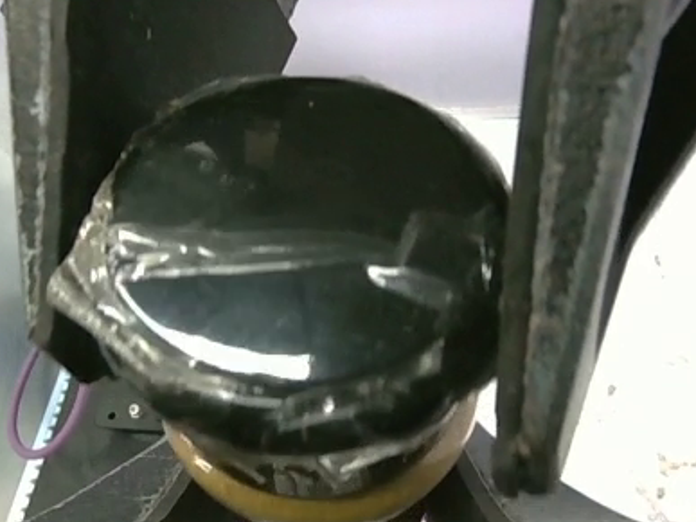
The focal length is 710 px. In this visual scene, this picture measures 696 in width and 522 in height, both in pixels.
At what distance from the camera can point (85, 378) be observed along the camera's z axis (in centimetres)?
7.5

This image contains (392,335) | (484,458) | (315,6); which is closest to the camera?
(392,335)

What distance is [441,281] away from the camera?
0.060 meters

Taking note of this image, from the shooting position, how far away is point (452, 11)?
27.08 inches

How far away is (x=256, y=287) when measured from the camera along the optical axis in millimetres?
60

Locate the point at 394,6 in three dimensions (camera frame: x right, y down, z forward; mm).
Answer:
(45, -244, 691)

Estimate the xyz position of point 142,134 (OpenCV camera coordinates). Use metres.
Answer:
(-0.021, -0.013, 0.072)

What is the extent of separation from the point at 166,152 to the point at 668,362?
1.715 ft

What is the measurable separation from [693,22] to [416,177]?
0.153 feet

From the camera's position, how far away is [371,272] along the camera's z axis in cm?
6.0

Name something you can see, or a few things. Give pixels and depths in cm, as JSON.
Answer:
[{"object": "spice bottle", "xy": [283, 260], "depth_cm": 6.1}]

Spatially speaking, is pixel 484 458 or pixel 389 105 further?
pixel 484 458

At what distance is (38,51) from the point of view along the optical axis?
66 mm

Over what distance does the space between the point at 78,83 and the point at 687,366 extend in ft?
1.745

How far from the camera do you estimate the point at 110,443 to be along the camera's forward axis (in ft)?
1.737

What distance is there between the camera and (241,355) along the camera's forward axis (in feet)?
0.190

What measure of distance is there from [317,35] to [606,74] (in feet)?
2.340

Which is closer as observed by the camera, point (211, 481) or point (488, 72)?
point (211, 481)
